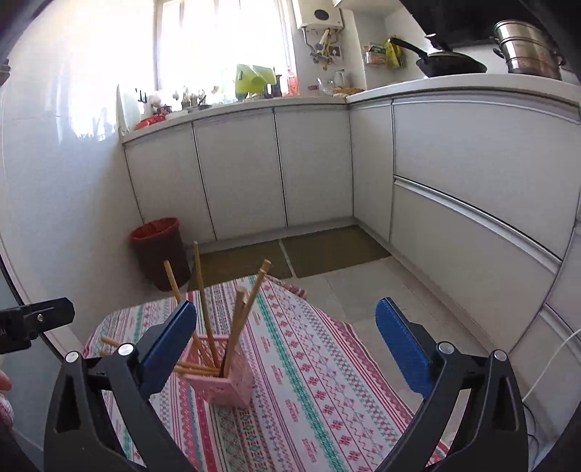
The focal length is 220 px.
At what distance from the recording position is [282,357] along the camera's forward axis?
35.6cm

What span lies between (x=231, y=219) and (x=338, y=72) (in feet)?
4.301

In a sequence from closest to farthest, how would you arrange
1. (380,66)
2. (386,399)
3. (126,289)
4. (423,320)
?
1. (386,399)
2. (423,320)
3. (126,289)
4. (380,66)

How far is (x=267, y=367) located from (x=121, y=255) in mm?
862

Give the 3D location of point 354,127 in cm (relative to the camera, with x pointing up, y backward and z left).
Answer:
(59.3, -103.9, -35.7)

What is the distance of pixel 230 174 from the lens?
3.540 feet

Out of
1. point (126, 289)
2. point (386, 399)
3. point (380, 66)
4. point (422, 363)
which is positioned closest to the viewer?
point (422, 363)

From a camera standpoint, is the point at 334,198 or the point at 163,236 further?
the point at 334,198

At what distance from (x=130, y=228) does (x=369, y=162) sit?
4.057ft

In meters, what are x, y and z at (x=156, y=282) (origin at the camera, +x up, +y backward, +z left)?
(-0.211, -0.971, 0.650)

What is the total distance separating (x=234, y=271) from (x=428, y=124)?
1048 millimetres

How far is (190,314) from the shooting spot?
102 millimetres

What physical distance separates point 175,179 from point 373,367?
1.138 m

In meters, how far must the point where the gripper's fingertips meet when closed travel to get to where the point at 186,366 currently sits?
0.214

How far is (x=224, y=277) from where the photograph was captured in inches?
41.37

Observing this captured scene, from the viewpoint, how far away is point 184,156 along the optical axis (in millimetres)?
983

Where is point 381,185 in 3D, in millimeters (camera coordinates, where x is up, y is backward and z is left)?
(251, -945, -436)

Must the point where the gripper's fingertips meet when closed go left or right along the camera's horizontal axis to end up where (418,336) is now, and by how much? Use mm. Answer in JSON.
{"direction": "right", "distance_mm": 53}

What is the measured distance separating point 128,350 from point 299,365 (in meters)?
0.334

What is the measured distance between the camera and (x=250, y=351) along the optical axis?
0.373m

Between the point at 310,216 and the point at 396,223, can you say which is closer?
the point at 396,223

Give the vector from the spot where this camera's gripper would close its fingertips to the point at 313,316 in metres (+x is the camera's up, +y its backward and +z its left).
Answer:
(-0.119, -0.312, -0.053)

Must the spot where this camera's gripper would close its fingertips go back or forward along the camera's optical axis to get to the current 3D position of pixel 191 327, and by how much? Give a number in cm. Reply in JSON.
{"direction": "back", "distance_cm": 2.9}

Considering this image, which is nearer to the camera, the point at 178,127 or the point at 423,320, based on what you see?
the point at 423,320

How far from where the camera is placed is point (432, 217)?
0.661 m

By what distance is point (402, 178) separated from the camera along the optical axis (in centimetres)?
78.1

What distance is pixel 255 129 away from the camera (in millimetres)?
1002
